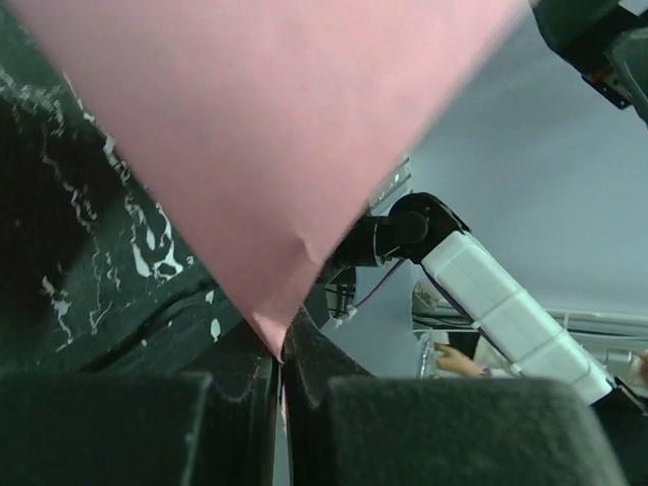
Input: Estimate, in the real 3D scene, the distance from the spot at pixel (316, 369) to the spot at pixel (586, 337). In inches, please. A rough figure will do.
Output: That's roughly 31 in.
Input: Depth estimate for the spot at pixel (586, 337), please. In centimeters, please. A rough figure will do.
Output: It's 73 cm away.
